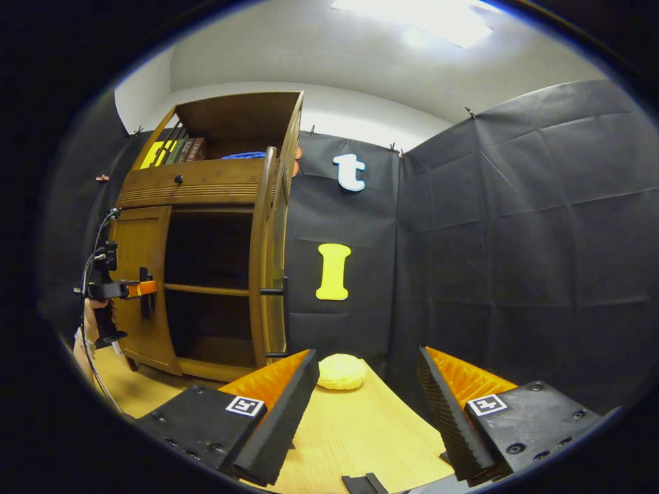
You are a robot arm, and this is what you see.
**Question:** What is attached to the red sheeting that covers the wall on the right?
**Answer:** The sheeting on the right is black rather than red, and small clips are visible along its top edge.

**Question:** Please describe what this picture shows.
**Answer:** A fisheye view past two black and orange gripper fingers shows a wooden cabinet on a pale wooden surface, with a rounded yellow object nearby and colourful letter shapes on black sheeting behind.

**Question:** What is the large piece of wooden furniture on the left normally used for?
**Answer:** Storing and displaying items

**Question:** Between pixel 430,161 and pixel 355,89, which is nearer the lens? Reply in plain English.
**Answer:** Pixel 430,161, I think.

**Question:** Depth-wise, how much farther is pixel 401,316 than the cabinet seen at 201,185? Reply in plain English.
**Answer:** Pixel 401,316 sits 578mm further back.

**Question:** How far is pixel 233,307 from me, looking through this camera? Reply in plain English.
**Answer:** Around 795mm.

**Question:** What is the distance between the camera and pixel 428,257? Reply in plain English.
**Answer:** 957mm or so.

